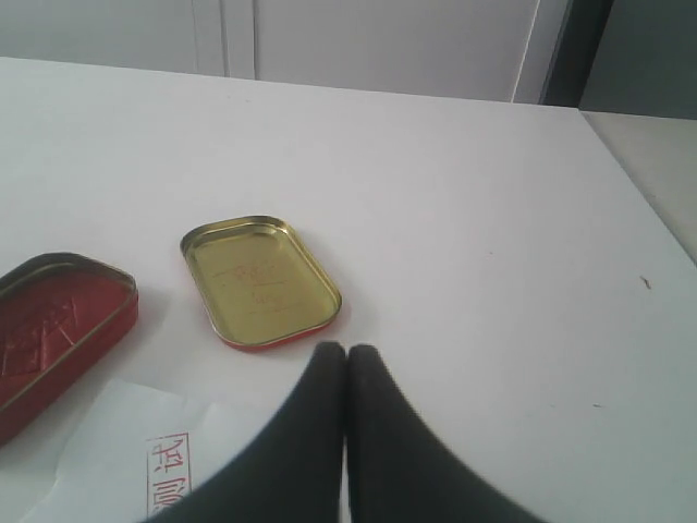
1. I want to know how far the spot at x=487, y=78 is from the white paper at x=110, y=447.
27.6 inches.
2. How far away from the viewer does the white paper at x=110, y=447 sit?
11.3 inches.
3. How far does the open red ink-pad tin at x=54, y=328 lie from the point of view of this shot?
13.2 inches.
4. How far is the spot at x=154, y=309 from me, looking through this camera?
14.6 inches.
